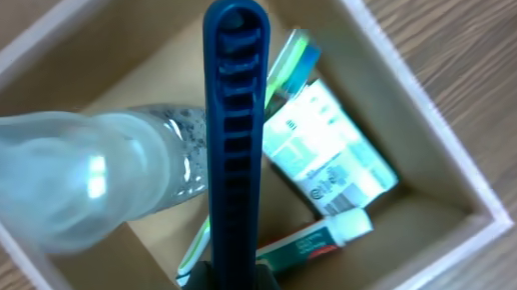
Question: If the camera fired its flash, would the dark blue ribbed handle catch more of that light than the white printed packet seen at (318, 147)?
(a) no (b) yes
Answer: b

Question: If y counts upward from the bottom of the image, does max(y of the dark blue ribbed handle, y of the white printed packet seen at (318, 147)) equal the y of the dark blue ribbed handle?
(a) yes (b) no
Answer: a

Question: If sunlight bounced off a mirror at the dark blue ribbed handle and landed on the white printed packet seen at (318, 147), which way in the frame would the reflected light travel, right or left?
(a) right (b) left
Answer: a

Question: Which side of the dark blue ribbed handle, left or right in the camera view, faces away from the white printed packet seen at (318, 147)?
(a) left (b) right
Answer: a

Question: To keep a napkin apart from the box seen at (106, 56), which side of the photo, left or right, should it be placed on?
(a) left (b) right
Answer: b

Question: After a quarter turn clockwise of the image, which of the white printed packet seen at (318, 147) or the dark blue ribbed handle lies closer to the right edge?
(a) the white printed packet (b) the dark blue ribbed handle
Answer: b

